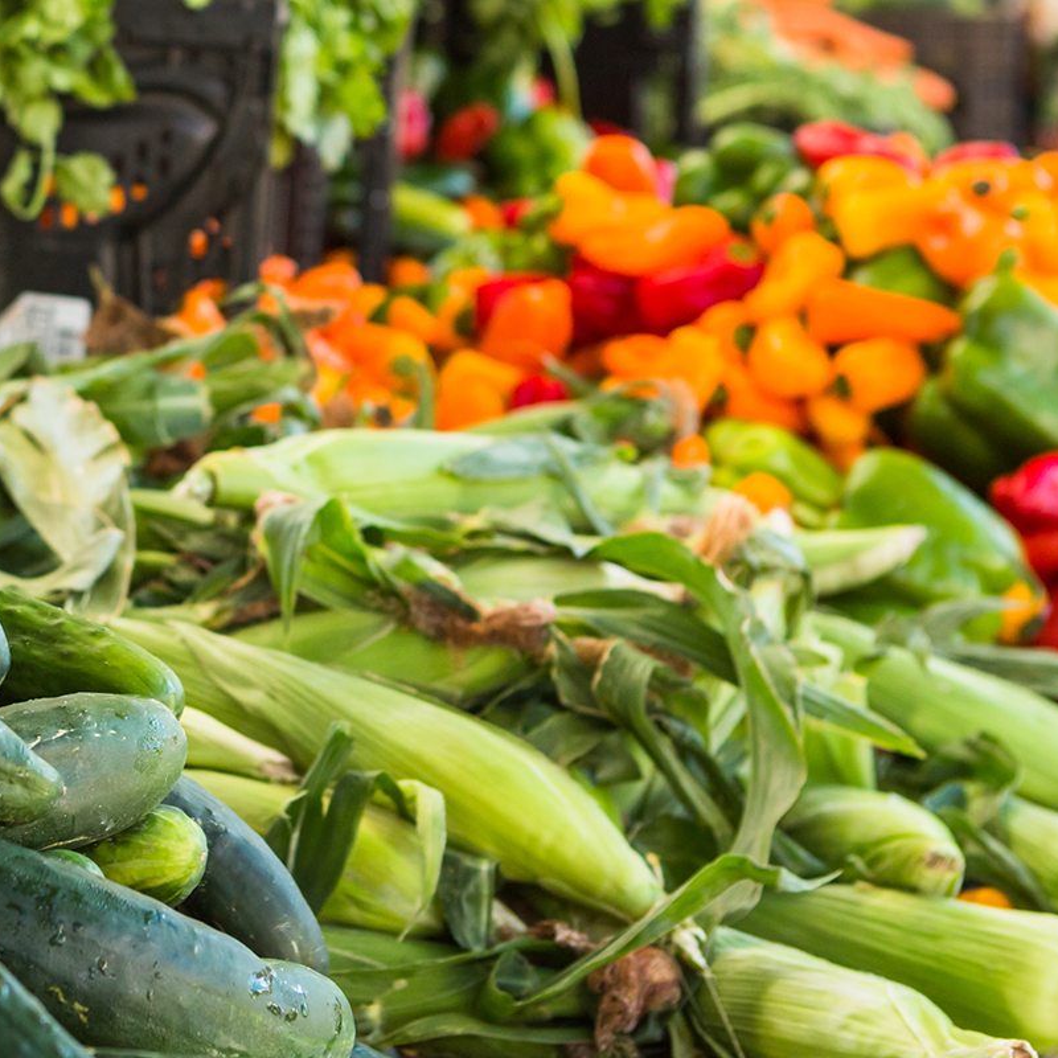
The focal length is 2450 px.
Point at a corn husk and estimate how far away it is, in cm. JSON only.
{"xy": [417, 750], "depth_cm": 84.5}
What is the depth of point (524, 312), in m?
1.488
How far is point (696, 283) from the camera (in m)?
1.499
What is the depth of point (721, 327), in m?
1.478
